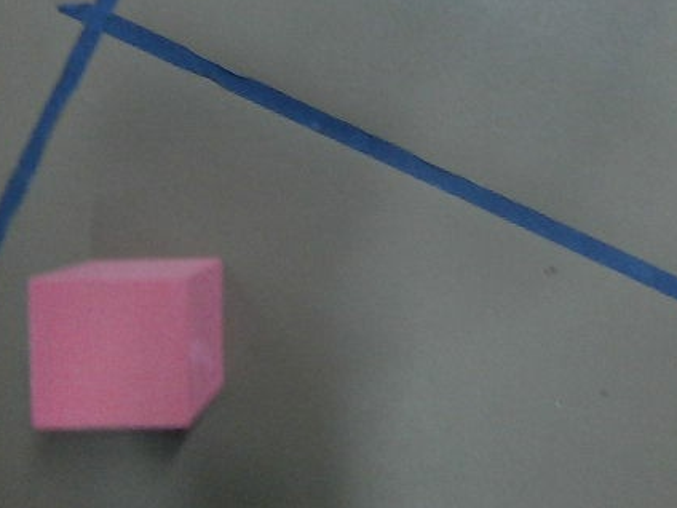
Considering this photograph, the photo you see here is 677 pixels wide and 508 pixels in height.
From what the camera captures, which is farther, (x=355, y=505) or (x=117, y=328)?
(x=355, y=505)

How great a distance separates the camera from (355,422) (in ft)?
1.155

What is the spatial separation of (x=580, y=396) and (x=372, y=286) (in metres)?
0.110

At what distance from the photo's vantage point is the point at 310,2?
0.333m

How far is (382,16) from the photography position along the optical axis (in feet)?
1.089

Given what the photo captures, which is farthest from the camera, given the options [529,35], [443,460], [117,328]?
[443,460]

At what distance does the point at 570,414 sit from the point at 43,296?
0.235 meters

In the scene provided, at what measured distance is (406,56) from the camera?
0.333m

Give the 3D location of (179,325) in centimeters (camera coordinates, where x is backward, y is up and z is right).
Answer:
(-29.2, -2.7, -6.1)

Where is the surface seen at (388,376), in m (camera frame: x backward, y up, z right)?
(-0.349, -0.057, 0.024)

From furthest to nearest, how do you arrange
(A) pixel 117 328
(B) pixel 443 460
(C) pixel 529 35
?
(B) pixel 443 460, (C) pixel 529 35, (A) pixel 117 328

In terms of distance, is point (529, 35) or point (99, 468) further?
point (99, 468)

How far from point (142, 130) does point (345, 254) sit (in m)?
0.110

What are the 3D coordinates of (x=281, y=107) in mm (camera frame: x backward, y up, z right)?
(-339, 67, -26)

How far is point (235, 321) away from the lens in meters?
0.351

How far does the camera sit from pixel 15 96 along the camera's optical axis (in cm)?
34.7

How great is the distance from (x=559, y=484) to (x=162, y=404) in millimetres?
188

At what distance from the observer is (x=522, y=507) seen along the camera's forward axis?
1.152ft

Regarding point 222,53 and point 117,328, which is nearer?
point 117,328

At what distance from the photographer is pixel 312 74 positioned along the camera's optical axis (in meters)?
0.337

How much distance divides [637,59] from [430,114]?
98mm

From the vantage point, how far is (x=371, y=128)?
337 mm

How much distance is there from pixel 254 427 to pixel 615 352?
173 mm
